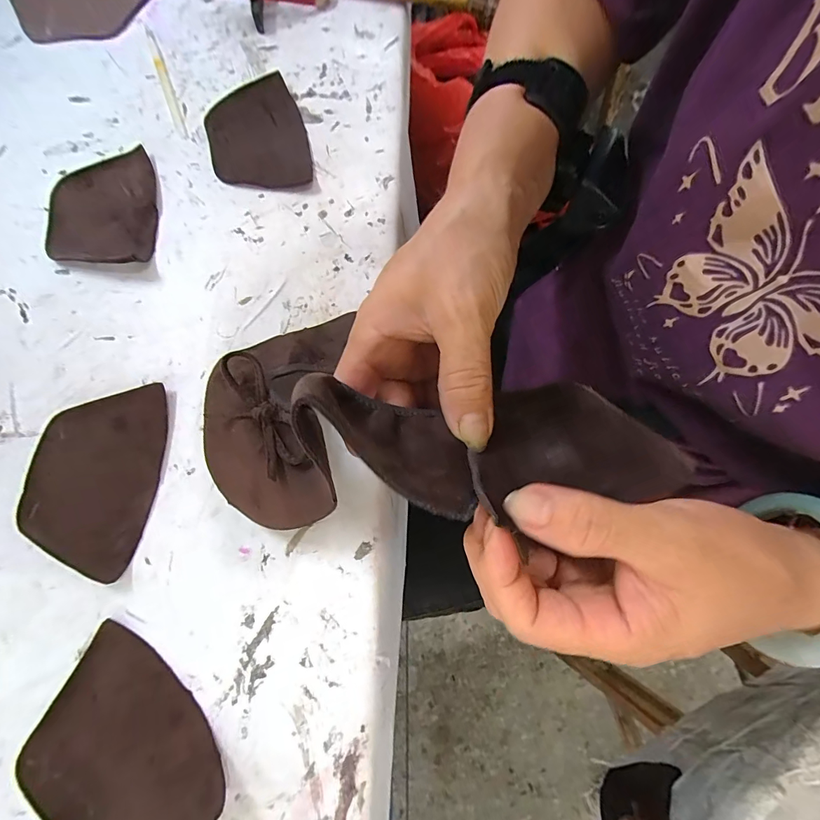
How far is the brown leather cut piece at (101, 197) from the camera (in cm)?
28.6
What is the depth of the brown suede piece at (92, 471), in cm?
23.5
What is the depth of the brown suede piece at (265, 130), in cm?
31.2
